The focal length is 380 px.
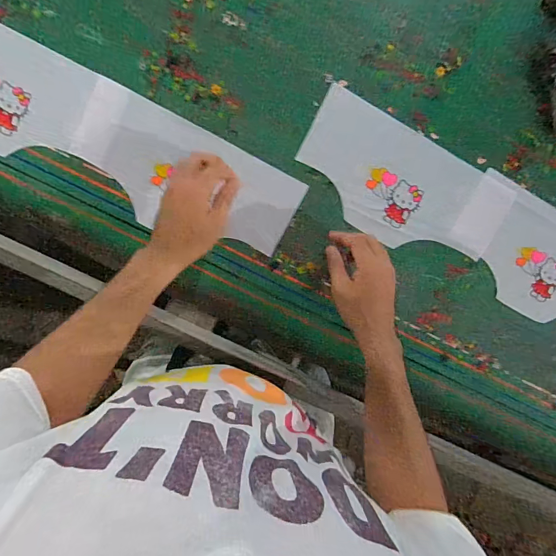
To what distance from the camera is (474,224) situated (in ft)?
1.84

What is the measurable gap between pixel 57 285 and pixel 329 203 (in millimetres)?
421

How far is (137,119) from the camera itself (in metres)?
0.52

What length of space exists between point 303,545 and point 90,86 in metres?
0.57

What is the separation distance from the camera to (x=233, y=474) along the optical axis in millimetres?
305

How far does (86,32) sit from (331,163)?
0.37 meters

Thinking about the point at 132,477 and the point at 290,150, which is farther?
the point at 290,150

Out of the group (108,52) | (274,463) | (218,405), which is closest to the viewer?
(274,463)

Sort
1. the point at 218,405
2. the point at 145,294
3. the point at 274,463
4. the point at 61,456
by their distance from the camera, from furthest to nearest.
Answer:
the point at 145,294 > the point at 218,405 > the point at 274,463 > the point at 61,456

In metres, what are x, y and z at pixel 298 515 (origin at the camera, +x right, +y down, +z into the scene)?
(0.016, 0.177, 0.286)

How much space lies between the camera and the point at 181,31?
20.12 inches

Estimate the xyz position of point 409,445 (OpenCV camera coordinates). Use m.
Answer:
(0.155, 0.197, 0.452)

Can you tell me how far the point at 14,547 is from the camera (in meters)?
0.19

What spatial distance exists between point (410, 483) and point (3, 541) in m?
0.40

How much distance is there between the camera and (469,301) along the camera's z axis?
57.8 centimetres

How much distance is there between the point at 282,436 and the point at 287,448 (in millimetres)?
25

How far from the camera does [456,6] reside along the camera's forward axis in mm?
519

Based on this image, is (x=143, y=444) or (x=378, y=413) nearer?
(x=143, y=444)

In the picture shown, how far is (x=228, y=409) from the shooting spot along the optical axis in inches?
15.59

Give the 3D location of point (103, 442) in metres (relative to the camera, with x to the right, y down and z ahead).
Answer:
(-0.130, 0.122, 0.286)

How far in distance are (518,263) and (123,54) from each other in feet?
2.10

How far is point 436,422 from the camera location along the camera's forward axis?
63.8cm

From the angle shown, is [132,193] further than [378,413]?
Yes
